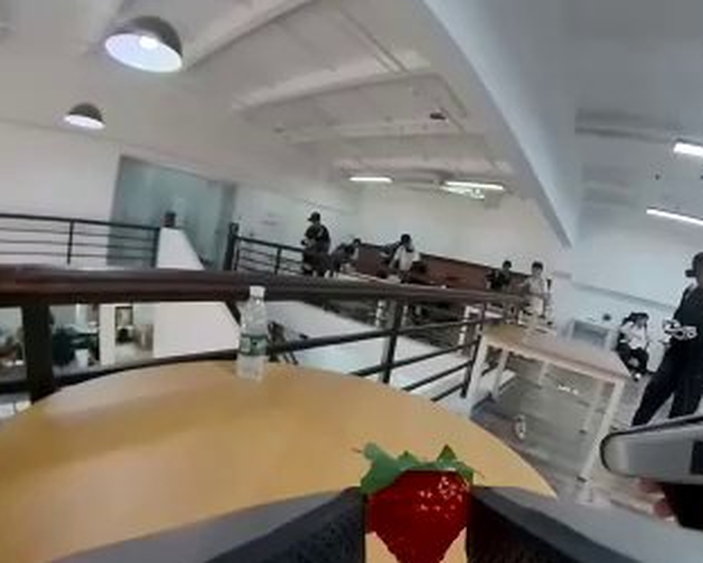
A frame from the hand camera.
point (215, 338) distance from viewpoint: 4.0 metres.
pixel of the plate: Not in this picture.
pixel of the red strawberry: (417, 514)
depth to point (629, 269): 5.0 metres.
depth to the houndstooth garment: Not visible.
